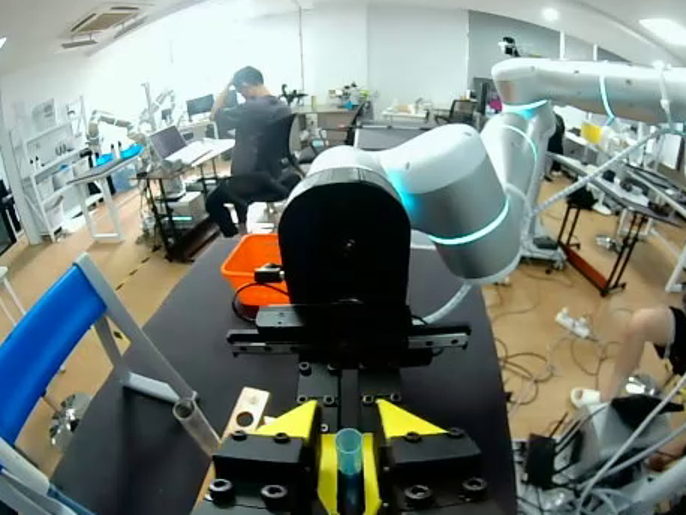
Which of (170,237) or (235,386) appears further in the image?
(170,237)

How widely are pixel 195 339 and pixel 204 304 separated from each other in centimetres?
10.0

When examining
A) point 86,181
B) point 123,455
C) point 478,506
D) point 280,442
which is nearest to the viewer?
point 478,506

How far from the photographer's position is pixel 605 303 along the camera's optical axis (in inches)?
65.50

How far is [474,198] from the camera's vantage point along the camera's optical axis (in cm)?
27.3

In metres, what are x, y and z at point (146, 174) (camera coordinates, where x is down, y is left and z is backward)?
(-0.581, 1.303, -1.778)

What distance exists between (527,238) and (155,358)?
8.151 ft

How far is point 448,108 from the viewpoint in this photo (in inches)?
179.56

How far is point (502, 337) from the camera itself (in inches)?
58.91

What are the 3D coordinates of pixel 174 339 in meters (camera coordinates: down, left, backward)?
(0.152, 0.327, -0.540)

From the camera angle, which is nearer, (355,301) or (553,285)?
(355,301)

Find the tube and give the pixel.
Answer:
(349,451)

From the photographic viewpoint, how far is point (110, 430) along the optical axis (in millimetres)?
357

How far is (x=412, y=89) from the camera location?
4474 mm

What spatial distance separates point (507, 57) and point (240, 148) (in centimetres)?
471.2

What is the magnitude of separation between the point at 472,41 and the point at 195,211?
15.617 feet

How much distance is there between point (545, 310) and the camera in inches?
64.99

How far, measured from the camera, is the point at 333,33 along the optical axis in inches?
163.04
